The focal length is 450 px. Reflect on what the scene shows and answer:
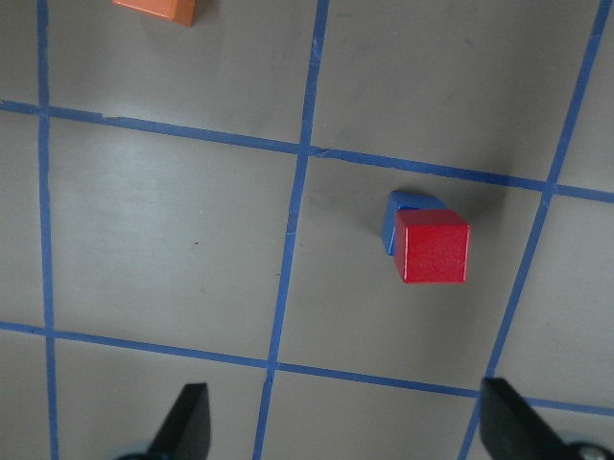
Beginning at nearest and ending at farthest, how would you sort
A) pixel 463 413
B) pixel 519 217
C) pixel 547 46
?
pixel 547 46, pixel 519 217, pixel 463 413

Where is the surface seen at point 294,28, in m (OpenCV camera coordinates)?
(-0.013, -0.176, 0.389)

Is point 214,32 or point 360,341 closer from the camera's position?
point 214,32

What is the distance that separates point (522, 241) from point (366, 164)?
6.88 inches

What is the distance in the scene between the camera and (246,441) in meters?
0.53

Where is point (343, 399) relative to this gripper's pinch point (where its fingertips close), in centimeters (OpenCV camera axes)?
(2.8, 13.4, 34.4)

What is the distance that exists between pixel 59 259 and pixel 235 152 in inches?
8.62

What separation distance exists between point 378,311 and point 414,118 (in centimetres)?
20.0

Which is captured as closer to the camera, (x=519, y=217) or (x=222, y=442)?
(x=519, y=217)

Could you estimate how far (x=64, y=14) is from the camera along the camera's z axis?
0.39m

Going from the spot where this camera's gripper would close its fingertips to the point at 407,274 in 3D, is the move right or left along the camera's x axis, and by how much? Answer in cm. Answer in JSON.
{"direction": "right", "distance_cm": 6.5}

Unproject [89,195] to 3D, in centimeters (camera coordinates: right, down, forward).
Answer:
(-21.6, -3.5, 43.9)

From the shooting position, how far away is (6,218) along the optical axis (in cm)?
44.9

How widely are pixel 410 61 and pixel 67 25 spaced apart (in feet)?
1.00

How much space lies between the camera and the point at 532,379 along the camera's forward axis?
1.610 feet

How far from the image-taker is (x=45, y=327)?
0.49 metres

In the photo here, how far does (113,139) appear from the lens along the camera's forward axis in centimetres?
42.2

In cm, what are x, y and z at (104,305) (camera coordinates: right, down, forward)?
(-21.9, 8.0, 47.6)

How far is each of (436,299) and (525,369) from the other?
13.3cm

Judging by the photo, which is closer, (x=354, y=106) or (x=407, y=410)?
(x=354, y=106)

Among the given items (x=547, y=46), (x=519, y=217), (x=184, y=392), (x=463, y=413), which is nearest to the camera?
(x=184, y=392)

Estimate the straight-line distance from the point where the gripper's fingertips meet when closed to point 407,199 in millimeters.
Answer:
272

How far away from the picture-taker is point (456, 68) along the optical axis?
39.5 centimetres

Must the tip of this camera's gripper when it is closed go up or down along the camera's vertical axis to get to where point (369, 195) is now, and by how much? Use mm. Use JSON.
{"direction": "up", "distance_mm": 91}

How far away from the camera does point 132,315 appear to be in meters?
0.48

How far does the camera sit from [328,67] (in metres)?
0.40

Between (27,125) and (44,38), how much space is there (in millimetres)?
81
